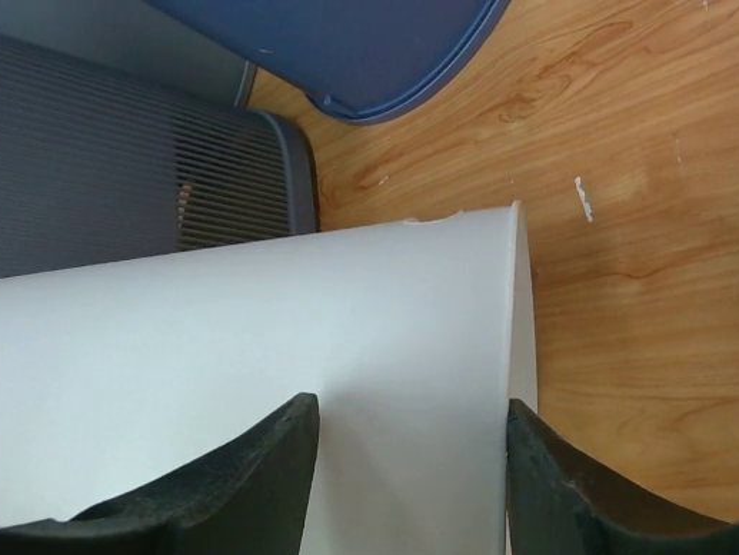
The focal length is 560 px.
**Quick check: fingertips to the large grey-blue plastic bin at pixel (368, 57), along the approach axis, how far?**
10.4 in

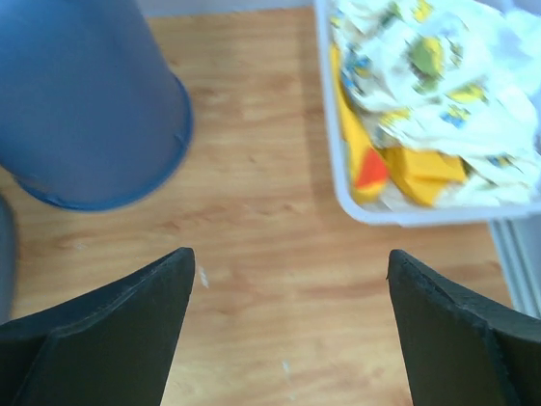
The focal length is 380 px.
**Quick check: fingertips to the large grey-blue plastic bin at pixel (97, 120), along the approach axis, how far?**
8.1 in

